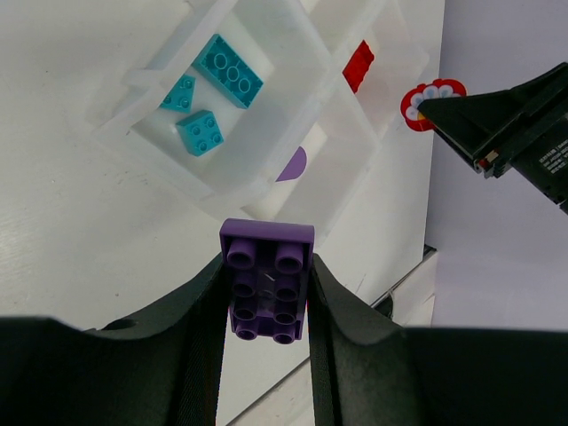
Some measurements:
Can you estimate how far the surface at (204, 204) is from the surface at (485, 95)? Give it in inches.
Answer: 11.0 inches.
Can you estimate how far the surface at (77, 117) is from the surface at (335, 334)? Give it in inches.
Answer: 11.1 inches.
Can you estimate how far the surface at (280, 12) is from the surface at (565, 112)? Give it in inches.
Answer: 9.7 inches.
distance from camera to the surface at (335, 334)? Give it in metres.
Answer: 0.068 metres.
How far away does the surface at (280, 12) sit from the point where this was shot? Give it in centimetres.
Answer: 27.8 centimetres.
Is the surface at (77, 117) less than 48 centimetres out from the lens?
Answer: Yes.
